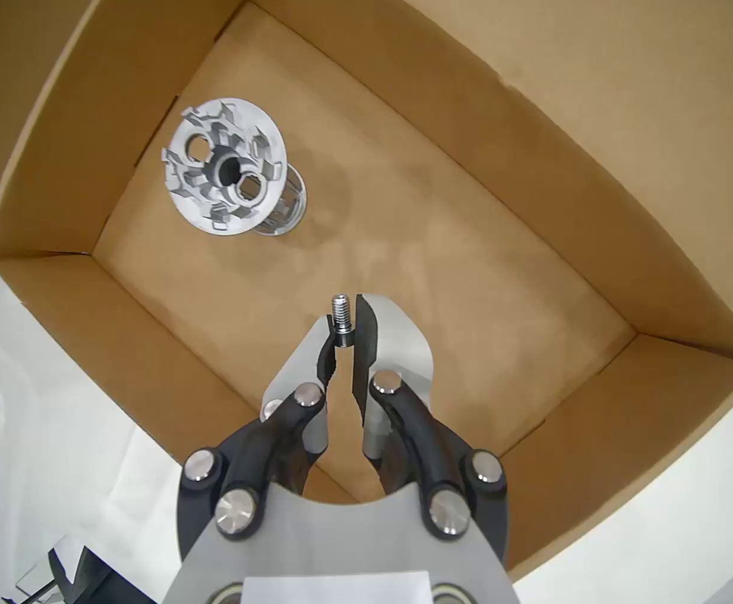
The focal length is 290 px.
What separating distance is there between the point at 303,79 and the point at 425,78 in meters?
0.087

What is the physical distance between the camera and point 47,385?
0.222 meters

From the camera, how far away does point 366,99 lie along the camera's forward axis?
0.158 metres

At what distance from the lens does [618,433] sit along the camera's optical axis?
13.0 cm

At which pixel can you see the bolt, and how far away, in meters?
(341, 312), 0.113 meters

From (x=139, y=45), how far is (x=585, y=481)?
0.306 m

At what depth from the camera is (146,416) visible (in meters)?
0.135

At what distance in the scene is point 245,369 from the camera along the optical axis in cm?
18.6

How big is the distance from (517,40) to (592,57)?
25 mm

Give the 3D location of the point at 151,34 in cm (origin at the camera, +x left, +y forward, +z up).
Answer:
(11.2, 13.0, 14.1)

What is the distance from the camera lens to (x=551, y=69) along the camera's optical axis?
0.090 m

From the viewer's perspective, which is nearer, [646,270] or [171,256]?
[646,270]

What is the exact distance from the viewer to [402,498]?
0.203 feet

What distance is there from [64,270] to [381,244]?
0.199m

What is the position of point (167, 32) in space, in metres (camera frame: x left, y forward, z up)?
(0.107, 0.136, 0.146)

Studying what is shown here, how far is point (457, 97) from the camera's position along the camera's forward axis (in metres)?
0.111

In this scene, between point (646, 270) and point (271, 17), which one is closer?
point (646, 270)

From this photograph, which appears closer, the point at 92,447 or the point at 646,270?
the point at 646,270
